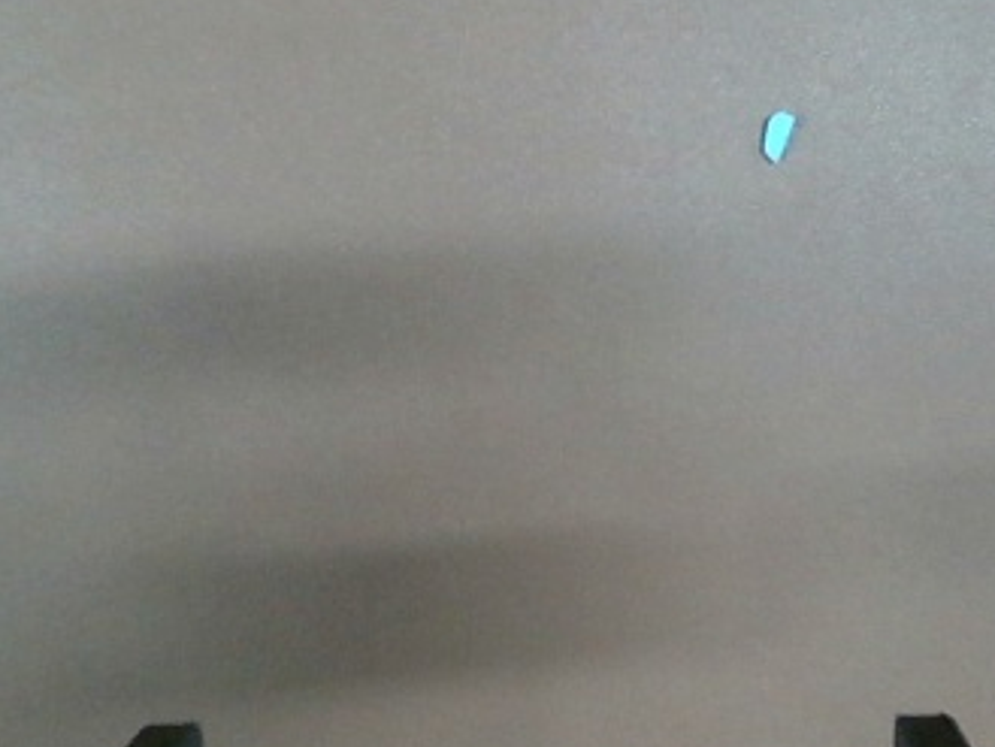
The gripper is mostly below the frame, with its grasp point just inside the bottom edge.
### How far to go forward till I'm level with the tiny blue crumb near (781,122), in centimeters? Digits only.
14.4

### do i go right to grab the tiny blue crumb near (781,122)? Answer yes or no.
Yes.

